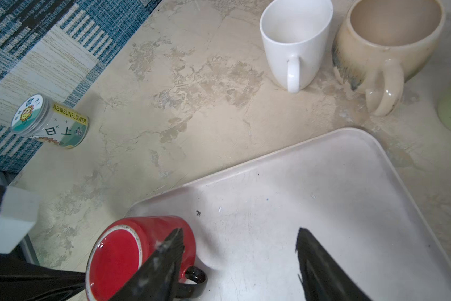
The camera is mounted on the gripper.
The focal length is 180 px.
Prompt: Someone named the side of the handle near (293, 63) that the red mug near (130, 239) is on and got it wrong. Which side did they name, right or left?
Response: right

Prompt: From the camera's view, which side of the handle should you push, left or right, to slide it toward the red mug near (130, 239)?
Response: right

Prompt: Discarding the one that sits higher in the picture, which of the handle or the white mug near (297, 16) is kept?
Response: the handle

